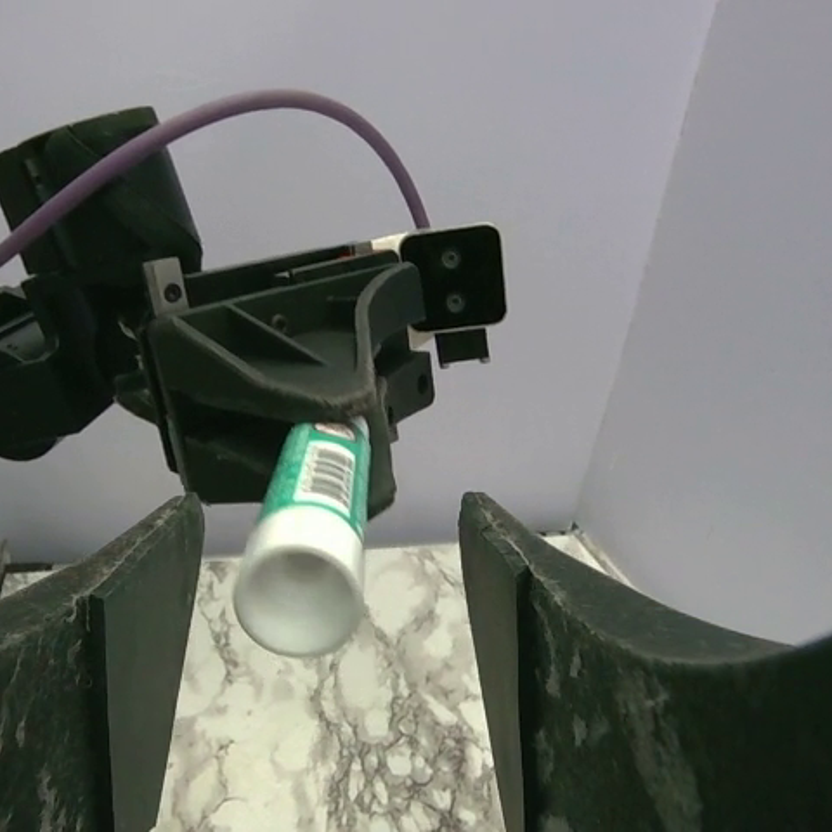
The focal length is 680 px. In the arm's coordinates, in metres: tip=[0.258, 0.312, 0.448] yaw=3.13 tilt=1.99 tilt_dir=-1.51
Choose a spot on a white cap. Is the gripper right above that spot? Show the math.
White cap: at (299, 588)
Spot straight below the gripper: (328, 510)
Error right in the image ≈ -0.004 m
Error up in the image ≈ -0.047 m
Image right, in the arm's axes = (cos(yaw), sin(yaw)) = (cos(3.13), sin(3.13)) = (-1.000, 0.012)
Image up, in the arm's axes = (-sin(yaw), cos(yaw)) = (-0.012, -1.000)
Move = error right × image right + error up × image up = -0.004 × (-1.000, 0.012) + (-0.047) × (-0.012, -1.000) = (0.005, 0.047) m
New position = tip + move = (0.258, 0.312) + (0.005, 0.047) = (0.263, 0.359) m
Length of the move = √(0.005² + 0.047²) = 0.047 m
Lined up (within 0.02 m)? 0.047 ≥ 0.02, so no
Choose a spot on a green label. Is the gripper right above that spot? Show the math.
Green label: at (321, 472)
Spot straight below the gripper: (328, 510)
Error right in the image ≈ -0.004 m
Error up in the image ≈ -0.021 m, after correcting for the viewing angle (in raw pixels, the point is above the landing spot)
Image right, in the arm's axes = (cos(yaw), sin(yaw)) = (cos(3.13), sin(3.13)) = (-1.000, 0.012)
Image up, in the arm's axes = (-sin(yaw), cos(yaw)) = (-0.012, -1.000)
Move = error right × image right + error up × image up = -0.004 × (-1.000, 0.012) + (-0.021) × (-0.012, -1.000) = (0.004, 0.021) m
New position = tip + move = (0.258, 0.312) + (0.004, 0.021) = (0.262, 0.333) m
Length of the move = √(0.004² + 0.021²) = 0.021 m
Lined up (within 0.02 m)? 0.021 ≥ 0.02, so no
